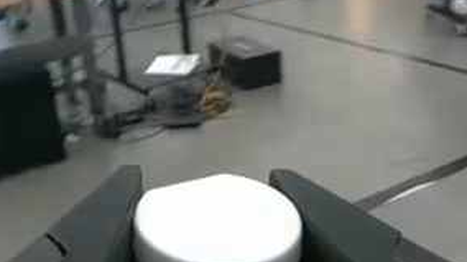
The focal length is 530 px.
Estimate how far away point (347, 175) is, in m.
2.274
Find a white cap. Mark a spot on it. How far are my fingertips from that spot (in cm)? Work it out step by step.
Where the fingertips would meet: at (207, 190), depth ≈ 11.0 cm
White cap: at (216, 223), depth ≈ 8.5 cm
Forward = object depth - fingertip depth = 8.5 - 11.0 = -2.5 cm
Right of the fingertips ≈ -0.1 cm
Down from the fingertips ≈ 0.1 cm
Distance = √(forward² + right² + down²) = √((-2.5)² + (-0.1)² + 0.1²) = 2.5 cm
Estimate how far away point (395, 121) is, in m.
2.695
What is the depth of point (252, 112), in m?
2.979
